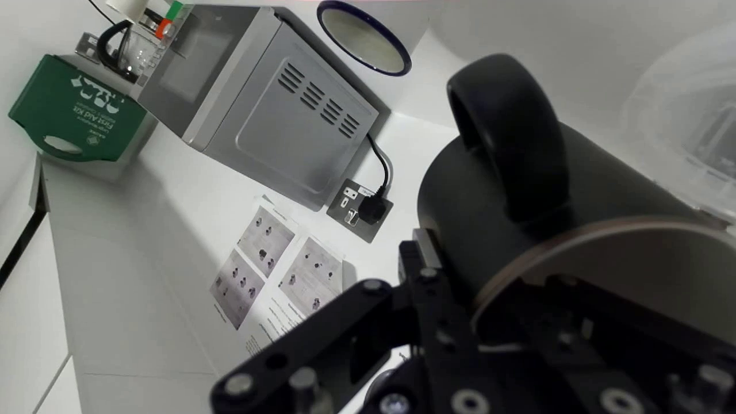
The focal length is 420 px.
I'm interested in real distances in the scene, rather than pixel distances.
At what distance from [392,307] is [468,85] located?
0.069 metres

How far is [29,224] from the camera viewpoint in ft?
3.068

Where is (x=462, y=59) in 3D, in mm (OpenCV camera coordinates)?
(101, -159, 445)

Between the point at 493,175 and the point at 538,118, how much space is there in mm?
34

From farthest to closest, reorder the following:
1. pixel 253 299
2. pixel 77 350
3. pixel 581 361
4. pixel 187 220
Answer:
1. pixel 187 220
2. pixel 253 299
3. pixel 77 350
4. pixel 581 361

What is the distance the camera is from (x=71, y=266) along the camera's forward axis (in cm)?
78.9

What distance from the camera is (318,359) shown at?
92mm

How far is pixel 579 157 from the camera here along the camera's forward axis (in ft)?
0.464

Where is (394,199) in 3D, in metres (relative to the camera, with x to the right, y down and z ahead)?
(0.042, -0.014, 0.669)

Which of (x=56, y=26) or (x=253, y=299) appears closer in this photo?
(x=253, y=299)

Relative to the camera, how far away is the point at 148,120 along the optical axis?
1.290m

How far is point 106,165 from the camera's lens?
1271 millimetres

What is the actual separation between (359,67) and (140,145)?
97.5 centimetres

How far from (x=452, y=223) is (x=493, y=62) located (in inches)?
2.13

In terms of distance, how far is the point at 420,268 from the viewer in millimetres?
140

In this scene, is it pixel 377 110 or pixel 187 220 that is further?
pixel 187 220

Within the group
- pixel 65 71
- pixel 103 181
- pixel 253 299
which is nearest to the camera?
pixel 253 299

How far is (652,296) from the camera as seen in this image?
165 millimetres

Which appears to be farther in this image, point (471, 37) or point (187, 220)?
point (187, 220)

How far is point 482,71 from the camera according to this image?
126 mm

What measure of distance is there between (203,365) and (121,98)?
87.5cm

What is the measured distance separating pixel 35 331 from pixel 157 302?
0.197 meters

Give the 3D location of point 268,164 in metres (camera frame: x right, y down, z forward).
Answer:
(-0.150, -0.065, 0.625)
